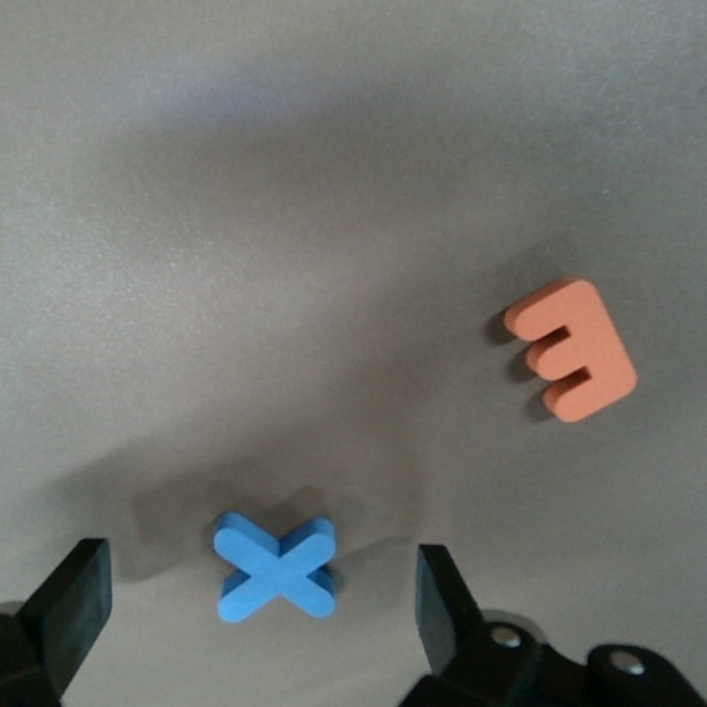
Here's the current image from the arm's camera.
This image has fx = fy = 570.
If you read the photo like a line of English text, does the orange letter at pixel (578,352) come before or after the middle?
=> after
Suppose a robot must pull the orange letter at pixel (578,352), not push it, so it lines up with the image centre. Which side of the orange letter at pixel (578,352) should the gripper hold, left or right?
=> left
